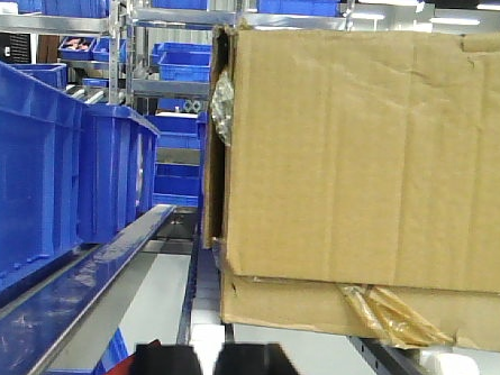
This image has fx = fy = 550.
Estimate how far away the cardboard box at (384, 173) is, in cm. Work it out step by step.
Actual size ≈ 18.6 cm
Endpoints: (383, 339), (386, 31)
Size in pixels = √((386 - 383)² + (339 - 31)²) = 308 px
Depth = focal length × actual size / size in pixels = 550 × 18.6 / 308 = 33.2 cm
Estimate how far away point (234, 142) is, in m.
0.345
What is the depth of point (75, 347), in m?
0.304
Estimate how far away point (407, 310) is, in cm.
34.6
